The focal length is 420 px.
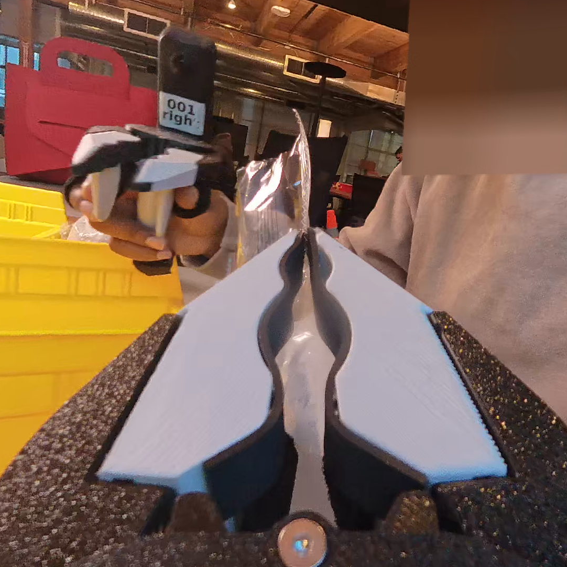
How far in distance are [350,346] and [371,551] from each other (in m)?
0.044

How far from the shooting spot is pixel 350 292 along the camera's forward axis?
10.3 cm

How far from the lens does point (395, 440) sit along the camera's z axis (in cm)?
6.8

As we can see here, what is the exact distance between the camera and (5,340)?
220 millimetres

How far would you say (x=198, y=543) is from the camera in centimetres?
5.4

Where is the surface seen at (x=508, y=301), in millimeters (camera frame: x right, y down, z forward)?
(150, 12, 266)

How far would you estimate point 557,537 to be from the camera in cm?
5.4

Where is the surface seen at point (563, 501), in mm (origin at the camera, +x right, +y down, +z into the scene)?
(41, 32, 58)

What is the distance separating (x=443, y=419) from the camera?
0.071 meters

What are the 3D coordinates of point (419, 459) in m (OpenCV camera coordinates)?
(0.022, 0.028, 0.065)

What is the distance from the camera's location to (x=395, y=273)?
0.433 meters

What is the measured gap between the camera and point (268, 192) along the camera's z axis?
171 millimetres

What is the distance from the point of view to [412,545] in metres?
0.052
